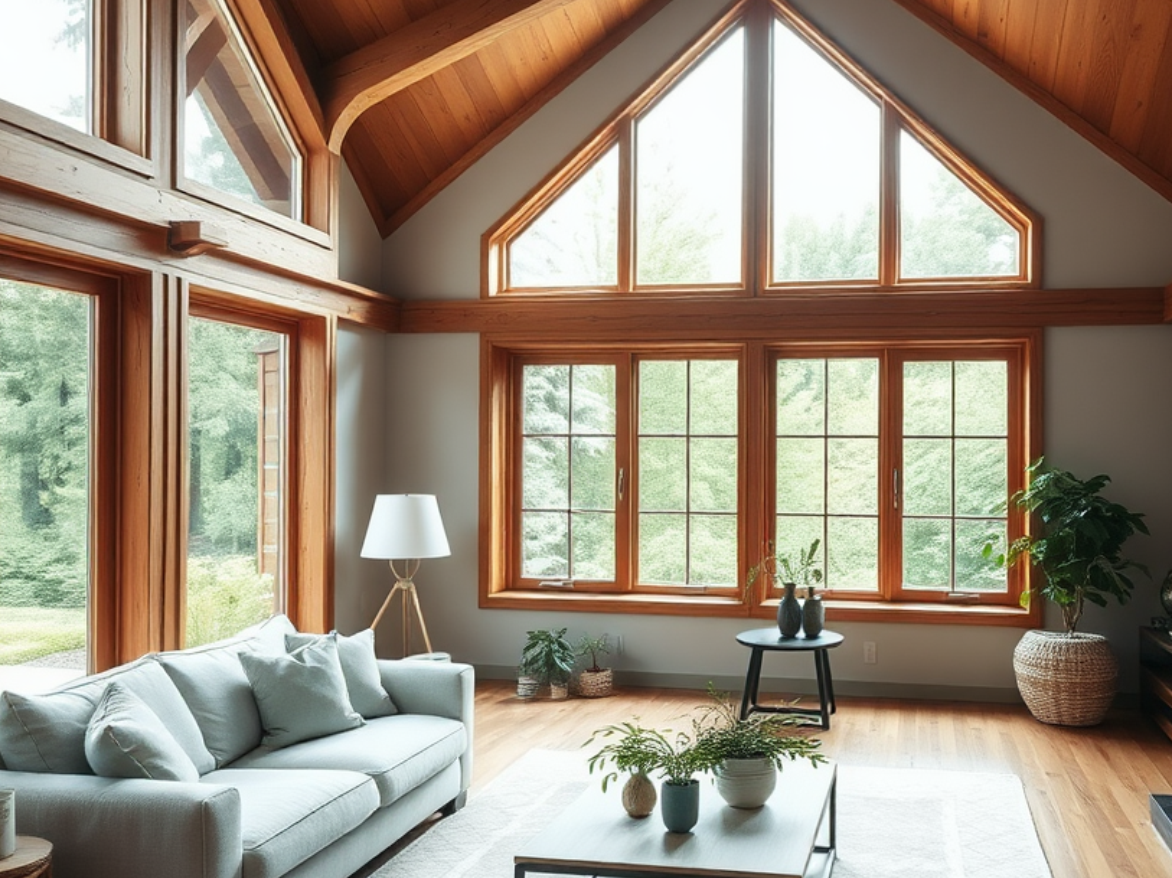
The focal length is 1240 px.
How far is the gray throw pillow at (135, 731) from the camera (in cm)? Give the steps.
Edges: (112, 683), (189, 781)
Actual span ≈ 35.0 cm
Span in the image = √((189 − 112)² + (781 − 683)²) = 125 px
Distance from the camera = focal length × actual span / span in the image = 1240 × 35.0 / 125 = 347.2 cm
